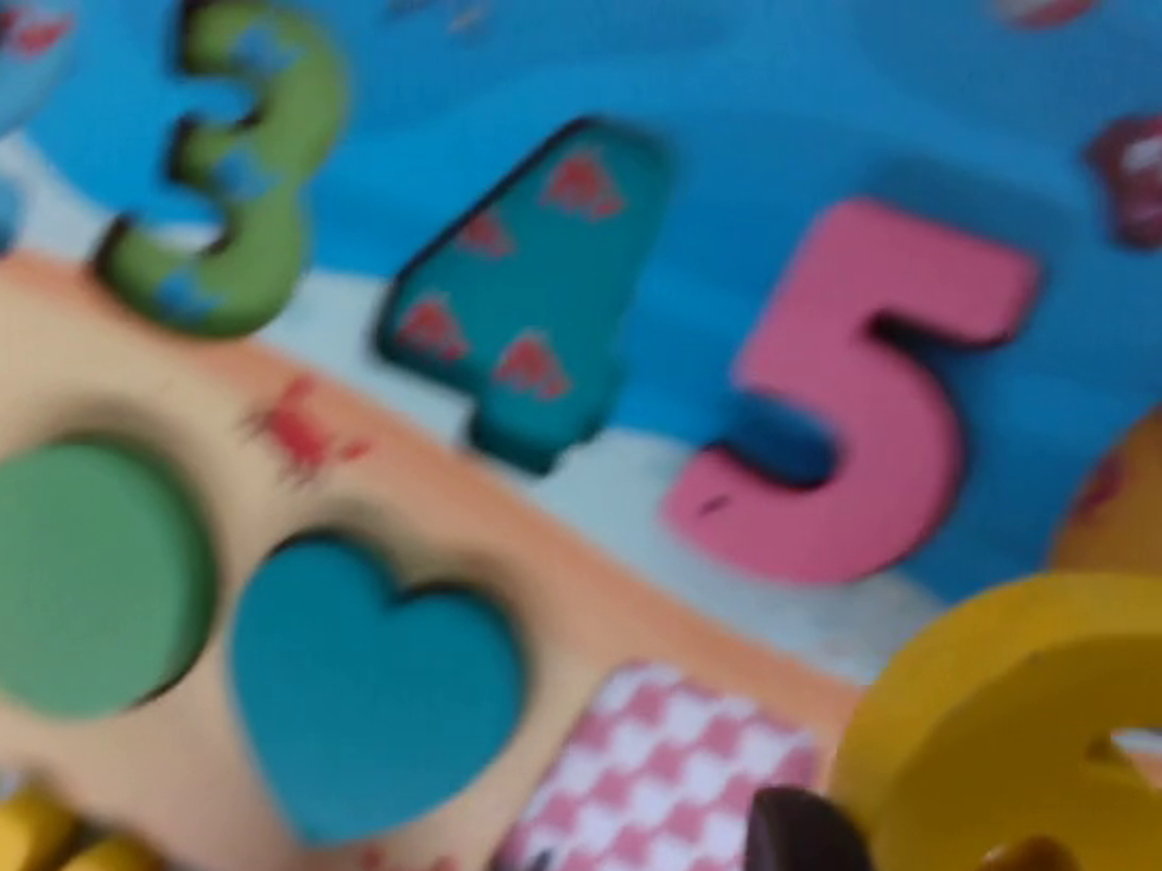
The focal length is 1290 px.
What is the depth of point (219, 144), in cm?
14.8
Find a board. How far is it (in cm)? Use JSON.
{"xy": [435, 150], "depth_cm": 14.0}
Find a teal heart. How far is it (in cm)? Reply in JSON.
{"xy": [362, 688], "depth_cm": 14.2}
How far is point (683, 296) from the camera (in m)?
0.133
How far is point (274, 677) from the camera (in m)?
0.144
